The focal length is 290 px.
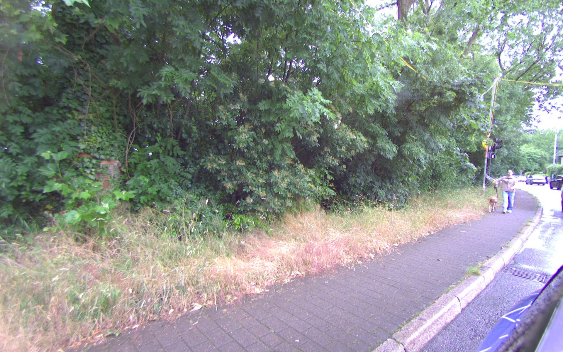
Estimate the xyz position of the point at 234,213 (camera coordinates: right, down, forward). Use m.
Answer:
(-0.78, 0.72, 5.27)

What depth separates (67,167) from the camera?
3.77 meters

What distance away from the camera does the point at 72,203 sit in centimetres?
369

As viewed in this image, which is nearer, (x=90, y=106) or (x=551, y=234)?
(x=90, y=106)

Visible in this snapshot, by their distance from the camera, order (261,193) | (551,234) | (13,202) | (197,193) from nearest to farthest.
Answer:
(13,202), (197,193), (261,193), (551,234)

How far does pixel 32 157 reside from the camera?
334cm

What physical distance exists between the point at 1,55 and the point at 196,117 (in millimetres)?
2933

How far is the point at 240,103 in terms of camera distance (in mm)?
4339

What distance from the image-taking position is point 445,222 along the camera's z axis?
296 inches

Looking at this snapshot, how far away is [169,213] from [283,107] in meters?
2.24

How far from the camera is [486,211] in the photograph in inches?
396

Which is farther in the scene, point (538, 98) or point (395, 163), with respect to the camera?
point (538, 98)

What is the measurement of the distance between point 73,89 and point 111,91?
0.45 m

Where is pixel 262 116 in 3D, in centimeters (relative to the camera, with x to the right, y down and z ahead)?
(-23, -84, 452)

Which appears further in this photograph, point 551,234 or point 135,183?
point 551,234

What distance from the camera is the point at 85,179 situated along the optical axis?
381 cm

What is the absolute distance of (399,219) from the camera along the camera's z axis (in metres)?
6.28

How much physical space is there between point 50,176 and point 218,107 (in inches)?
85.8

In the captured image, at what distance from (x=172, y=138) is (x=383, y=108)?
4.76 metres

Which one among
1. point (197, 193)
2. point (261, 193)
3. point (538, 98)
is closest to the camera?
point (197, 193)

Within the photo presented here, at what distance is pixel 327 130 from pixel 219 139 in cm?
223

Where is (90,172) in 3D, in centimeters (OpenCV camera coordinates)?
(-248, 0, 386)

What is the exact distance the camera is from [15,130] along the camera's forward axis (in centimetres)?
327
